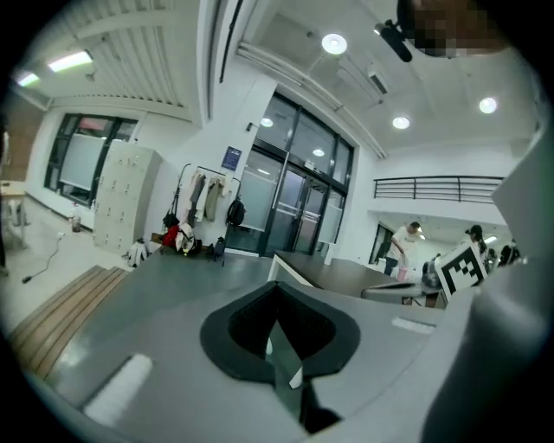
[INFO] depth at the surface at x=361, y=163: 4.3 meters
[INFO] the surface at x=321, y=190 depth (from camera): 3.9 meters
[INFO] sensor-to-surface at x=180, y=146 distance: 1.9 meters
